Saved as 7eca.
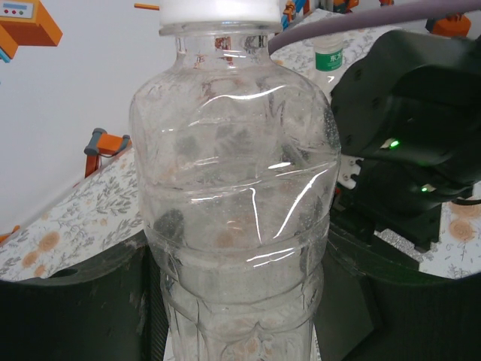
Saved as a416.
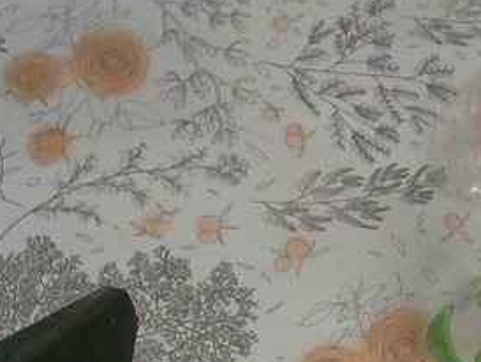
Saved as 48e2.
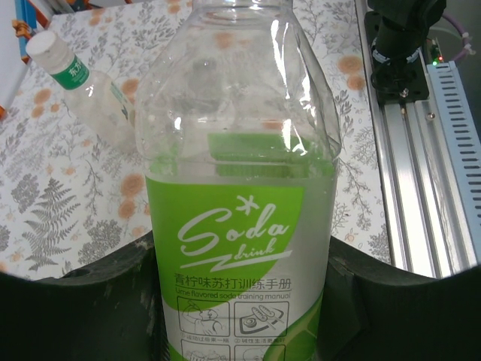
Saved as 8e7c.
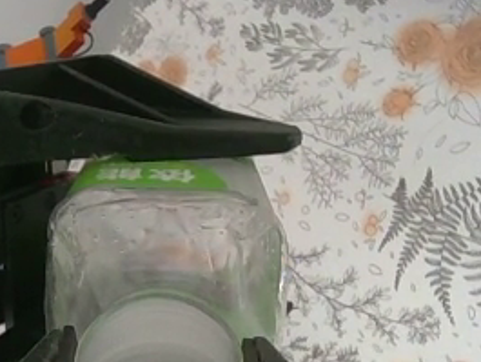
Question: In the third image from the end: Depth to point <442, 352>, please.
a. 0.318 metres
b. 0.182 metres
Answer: a

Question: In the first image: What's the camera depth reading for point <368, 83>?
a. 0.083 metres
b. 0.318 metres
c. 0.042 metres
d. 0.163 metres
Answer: d

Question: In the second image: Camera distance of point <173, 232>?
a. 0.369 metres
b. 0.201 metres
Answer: a

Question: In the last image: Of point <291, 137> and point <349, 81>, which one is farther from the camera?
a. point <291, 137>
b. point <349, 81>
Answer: b

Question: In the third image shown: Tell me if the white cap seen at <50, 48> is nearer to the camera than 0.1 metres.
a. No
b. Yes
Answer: a

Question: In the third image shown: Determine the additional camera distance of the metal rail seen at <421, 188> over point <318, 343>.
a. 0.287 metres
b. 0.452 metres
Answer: a

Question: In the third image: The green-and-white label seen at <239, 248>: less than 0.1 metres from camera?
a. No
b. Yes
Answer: b

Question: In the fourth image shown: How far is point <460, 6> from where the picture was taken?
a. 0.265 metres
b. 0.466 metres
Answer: b

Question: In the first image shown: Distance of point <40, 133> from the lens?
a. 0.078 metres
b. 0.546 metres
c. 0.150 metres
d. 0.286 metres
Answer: b

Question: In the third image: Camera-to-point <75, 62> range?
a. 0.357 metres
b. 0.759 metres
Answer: a

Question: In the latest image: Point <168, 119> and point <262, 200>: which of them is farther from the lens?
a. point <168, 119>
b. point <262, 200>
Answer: a

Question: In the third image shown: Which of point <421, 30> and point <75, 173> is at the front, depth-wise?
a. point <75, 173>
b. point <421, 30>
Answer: b

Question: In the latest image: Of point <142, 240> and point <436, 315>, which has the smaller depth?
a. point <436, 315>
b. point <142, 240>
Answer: b

